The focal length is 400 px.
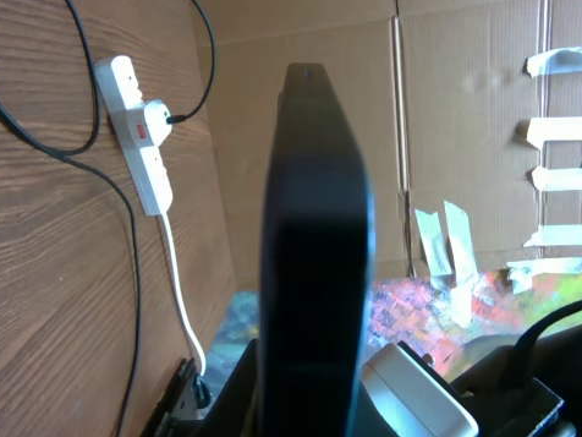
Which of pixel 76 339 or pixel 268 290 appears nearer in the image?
pixel 268 290

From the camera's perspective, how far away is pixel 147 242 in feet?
1.77

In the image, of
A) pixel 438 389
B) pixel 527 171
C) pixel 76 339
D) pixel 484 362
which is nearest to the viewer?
pixel 438 389

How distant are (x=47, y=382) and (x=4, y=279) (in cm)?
9.8

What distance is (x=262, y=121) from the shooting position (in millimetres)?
933

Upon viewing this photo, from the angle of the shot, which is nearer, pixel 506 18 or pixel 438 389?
pixel 438 389

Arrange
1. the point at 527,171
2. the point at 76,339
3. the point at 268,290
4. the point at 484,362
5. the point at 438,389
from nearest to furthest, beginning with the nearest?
the point at 268,290 < the point at 438,389 < the point at 484,362 < the point at 76,339 < the point at 527,171

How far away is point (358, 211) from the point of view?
0.152ft

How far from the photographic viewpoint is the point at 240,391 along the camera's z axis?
6.8cm

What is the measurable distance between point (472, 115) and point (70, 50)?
813mm

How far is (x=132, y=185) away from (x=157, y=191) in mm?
33

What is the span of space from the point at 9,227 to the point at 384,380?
30.3 cm

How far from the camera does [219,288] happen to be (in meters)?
0.86

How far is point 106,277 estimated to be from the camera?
0.43 metres

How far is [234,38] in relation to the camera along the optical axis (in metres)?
0.89

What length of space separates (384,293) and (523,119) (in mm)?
516

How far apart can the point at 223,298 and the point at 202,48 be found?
1.843 feet

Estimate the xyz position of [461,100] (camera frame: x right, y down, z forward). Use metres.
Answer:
(0.382, -0.263, 0.897)

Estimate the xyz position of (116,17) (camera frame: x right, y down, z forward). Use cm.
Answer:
(-23.3, -26.8, 52.0)

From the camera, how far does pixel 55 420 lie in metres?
0.33

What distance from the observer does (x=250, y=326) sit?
3.520 feet

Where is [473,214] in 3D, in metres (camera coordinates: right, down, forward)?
(0.437, -0.009, 0.960)

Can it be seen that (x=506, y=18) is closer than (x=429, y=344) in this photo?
Yes
